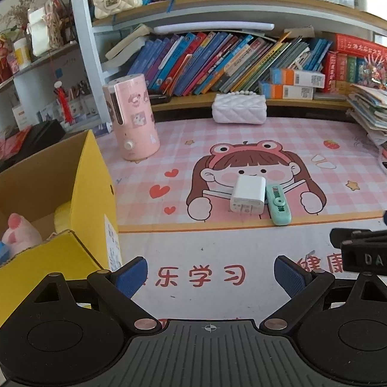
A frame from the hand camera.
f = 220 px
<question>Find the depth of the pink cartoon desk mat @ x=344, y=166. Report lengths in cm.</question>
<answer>35.2 centimeters</answer>
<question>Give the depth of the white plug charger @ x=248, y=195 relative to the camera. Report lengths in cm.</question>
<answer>28.0 centimeters</answer>
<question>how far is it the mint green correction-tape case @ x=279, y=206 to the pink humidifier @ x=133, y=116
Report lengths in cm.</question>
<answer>28.9 centimeters</answer>
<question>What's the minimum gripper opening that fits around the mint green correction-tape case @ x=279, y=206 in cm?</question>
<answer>2.6 centimeters</answer>
